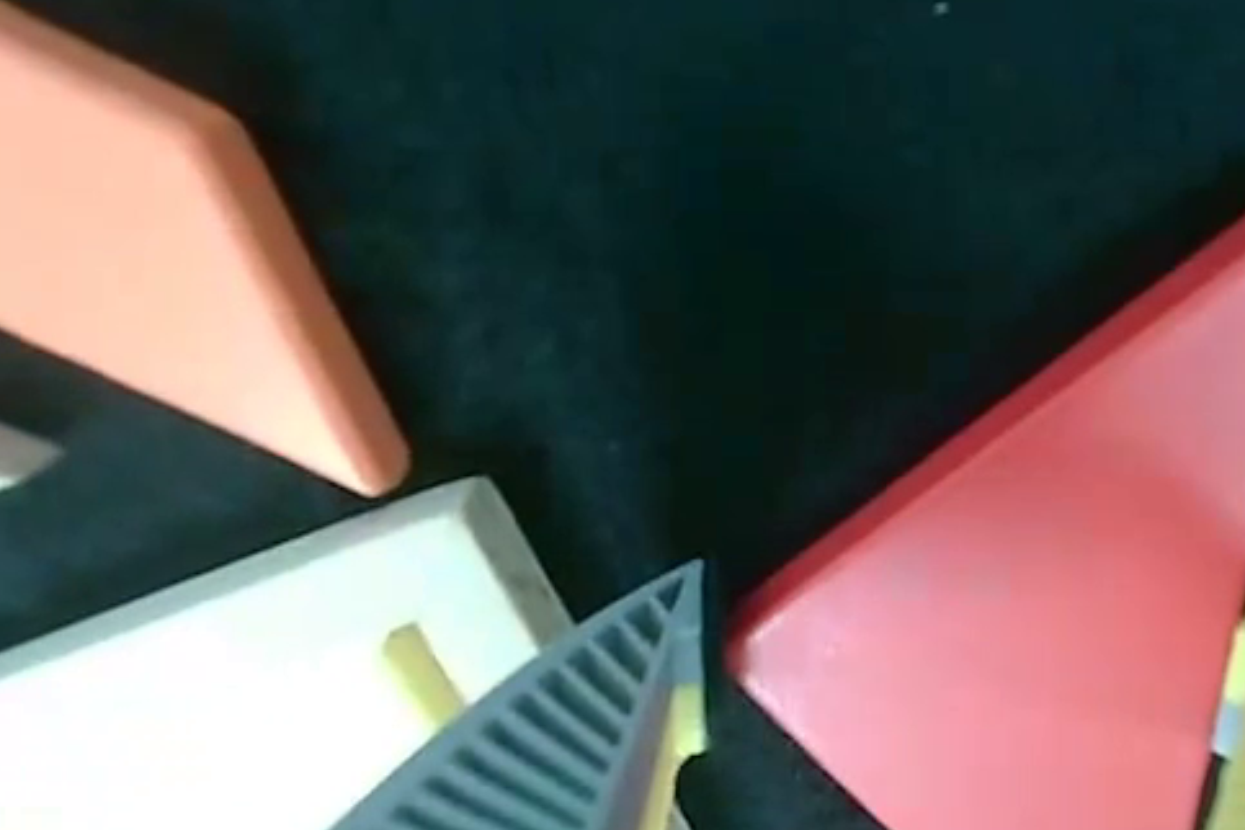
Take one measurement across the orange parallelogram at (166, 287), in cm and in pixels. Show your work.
Real size ≈ 2.6 cm
Edges: (121, 381), (243, 128)
Size in pixels = √((243 − 121)² + (381 − 128)²) = 281 px
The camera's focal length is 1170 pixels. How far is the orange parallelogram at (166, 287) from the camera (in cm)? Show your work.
Distance from the camera = focal length × real size ÷ size in pixels = 1170 × 2.6 ÷ 281 = 10.8 cm
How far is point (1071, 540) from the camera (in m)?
0.11
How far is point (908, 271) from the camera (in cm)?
10.5
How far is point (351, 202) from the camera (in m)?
0.11
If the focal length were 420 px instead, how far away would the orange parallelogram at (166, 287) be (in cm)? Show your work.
Distance from the camera = focal length × real size ÷ size in pixels = 420 × 2.6 ÷ 281 = 3.9 cm
